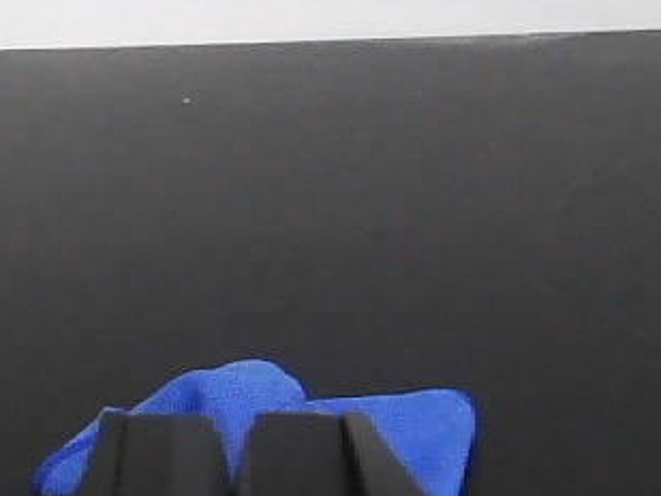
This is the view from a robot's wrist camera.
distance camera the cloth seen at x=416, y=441 37.4 cm.
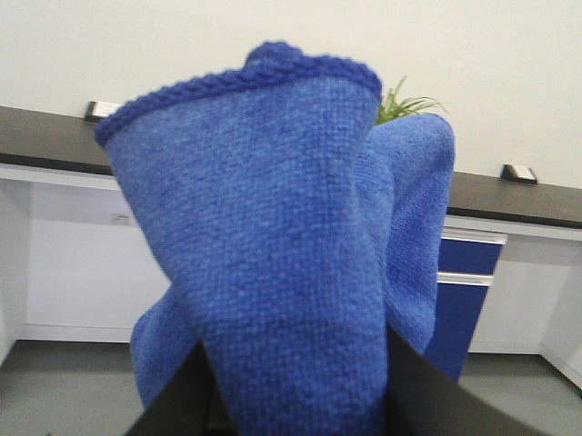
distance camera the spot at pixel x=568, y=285 202.5 cm.
